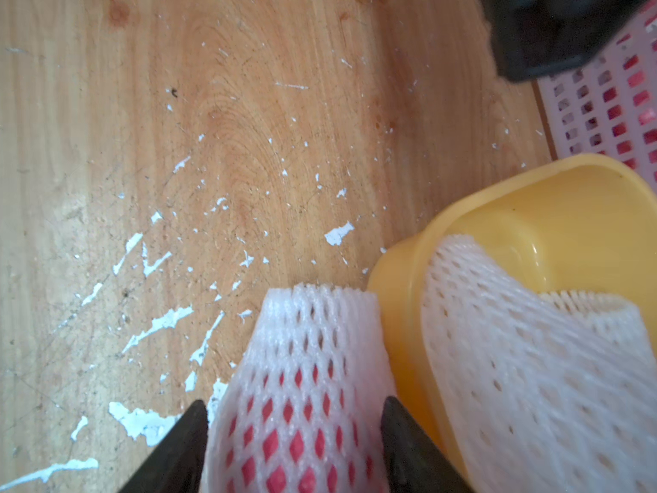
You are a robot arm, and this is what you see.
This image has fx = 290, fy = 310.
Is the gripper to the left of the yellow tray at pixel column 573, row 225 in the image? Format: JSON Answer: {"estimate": true}
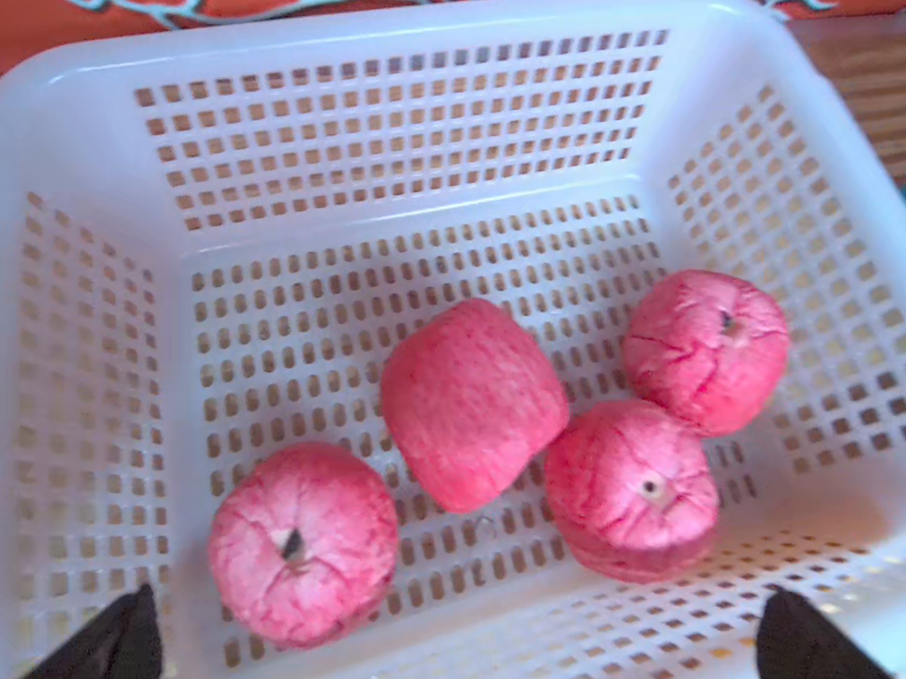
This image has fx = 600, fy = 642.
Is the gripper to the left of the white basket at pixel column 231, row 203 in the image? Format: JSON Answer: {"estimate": false}
